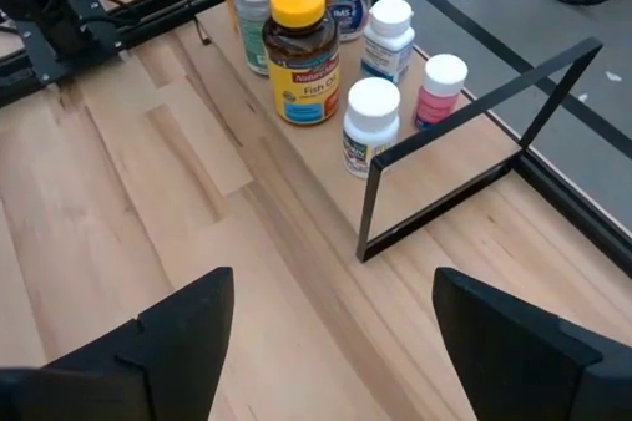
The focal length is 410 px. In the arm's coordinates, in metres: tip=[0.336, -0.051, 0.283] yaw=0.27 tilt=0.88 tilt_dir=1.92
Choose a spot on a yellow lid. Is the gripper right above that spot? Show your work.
Yellow lid: at (293, 18)
Going straight down, the gripper lands at: (344, 394)
Error right in the picture ≈ -0.028 m
Error up in the picture ≈ 0.277 m
Picture right, in the arm's axes = (cos(yaw), sin(yaw)) = (cos(0.27), sin(0.27)) = (0.964, 0.267)
Picture up, in the arm's axes = (-sin(yaw), cos(yaw)) = (-0.267, 0.964)
Move = error right × picture right + error up × picture up = -0.028 × (0.964, 0.267) + 0.277 × (-0.267, 0.964) = (-0.101, 0.260) m
Goal = tip + move = (0.336, -0.051) + (-0.101, 0.260) = (0.235, 0.209) m
Length of the move = √((-0.101)² + 0.260²) = 0.279 m
Lined up (within 0.02 m)? 0.279 ≥ 0.02, so no
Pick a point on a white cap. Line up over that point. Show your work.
White cap: at (445, 66)
Going straight down, the gripper lands at: (344, 394)
Error right in the picture ≈ 0.108 m
Error up in the picture ≈ 0.265 m
Picture right, in the arm's axes = (cos(yaw), sin(yaw)) = (cos(0.27), sin(0.27)) = (0.964, 0.267)
Picture up, in the arm's axes = (-sin(yaw), cos(yaw)) = (-0.267, 0.964)
Move = error right × picture right + error up × picture up = 0.108 × (0.964, 0.267) + 0.265 × (-0.267, 0.964) = (0.033, 0.284) m
Goal = tip + move = (0.336, -0.051) + (0.033, 0.284) = (0.369, 0.233) m
Length of the move = √(0.033² + 0.284²) = 0.286 m
Lined up already (within 0.02 m)? 0.286 ≥ 0.02, so no
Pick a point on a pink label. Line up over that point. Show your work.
Pink label: at (434, 106)
Going straight down, the gripper lands at: (344, 394)
Error right in the picture ≈ 0.100 m
Error up in the picture ≈ 0.247 m
Picture right, in the arm's axes = (cos(yaw), sin(yaw)) = (cos(0.27), sin(0.27)) = (0.964, 0.267)
Picture up, in the arm's axes = (-sin(yaw), cos(yaw)) = (-0.267, 0.964)
Move = error right × picture right + error up × picture up = 0.100 × (0.964, 0.267) + 0.247 × (-0.267, 0.964) = (0.030, 0.265) m
Goal = tip + move = (0.336, -0.051) + (0.030, 0.265) = (0.366, 0.214) m
Length of the move = √(0.030² + 0.265²) = 0.267 m
Lined up already (within 0.02 m)? 0.267 ≥ 0.02, so no
